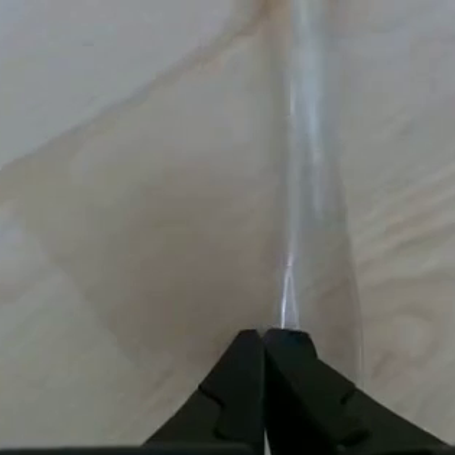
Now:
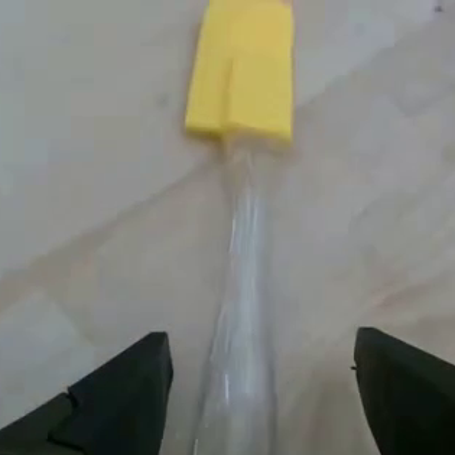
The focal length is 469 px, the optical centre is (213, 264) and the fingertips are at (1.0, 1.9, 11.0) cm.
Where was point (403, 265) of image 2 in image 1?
[440, 199]
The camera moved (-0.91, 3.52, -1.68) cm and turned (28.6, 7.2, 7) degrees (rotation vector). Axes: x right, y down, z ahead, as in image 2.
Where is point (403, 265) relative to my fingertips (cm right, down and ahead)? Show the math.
Same point in image 1: (440, 199)
Lens distortion: small
With the camera's turn undone = (440, 199) rotated by (-28.6, -7.2, -7) degrees = (383, 414)
Disparity in y = 414 - 265 = 149 px
Pixels from centre = 414 - 264 = 150 px
Depth = (focal length * move down - pixels from centre * move ahead) / disparity = (469 * 3.52 - 150 * (-1.68)) / 149 = (1650.88 - (-252)) / 149 = 1902.88 / 149 = 12.8 cm
Right of the camera = (x - centre x) * depth / focal length = (403 - 213) * 12.8 / 469 = 5.2 cm
Down from the camera = (y - centre y) * depth / focal length = (265 - 264) * 12.8 / 469 = 0.0 cm
From the fingertips = (right, down, depth) - fingertips = (5.2, 0.0, 12.8) - (1.0, 1.9, 11.0) = (4.2, -1.9, 1.8) cm
Is that point where the fingertips would close? no
